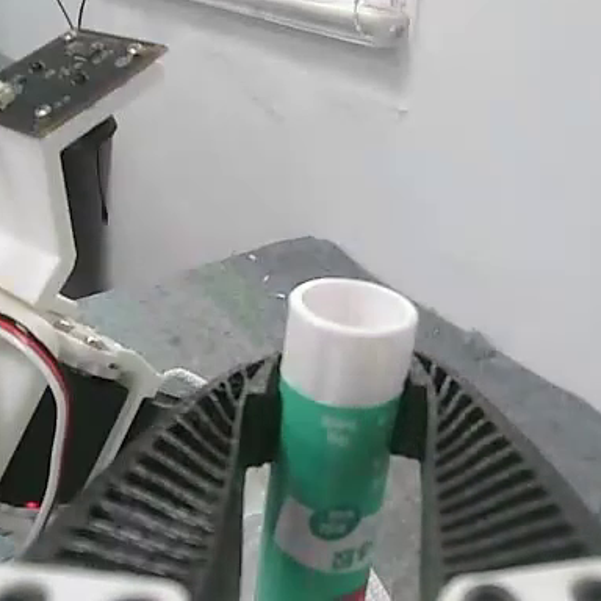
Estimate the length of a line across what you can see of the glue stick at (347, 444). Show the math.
Real size ≈ 1.8 cm
Edges: (279, 437), (391, 449)
Size in the image = sqrt((391 - 279)^2 + (449 - 437)^2) = 113 px
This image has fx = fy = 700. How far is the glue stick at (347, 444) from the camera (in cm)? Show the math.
Depth = focal length * real size / size in the image = 700 * 1.8 / 113 = 11.2 cm
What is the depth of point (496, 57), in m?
0.544
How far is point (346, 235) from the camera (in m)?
0.735
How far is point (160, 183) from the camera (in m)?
1.041
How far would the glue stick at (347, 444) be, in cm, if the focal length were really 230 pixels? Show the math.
Depth = focal length * real size / size in the image = 230 * 1.8 / 113 = 3.7 cm
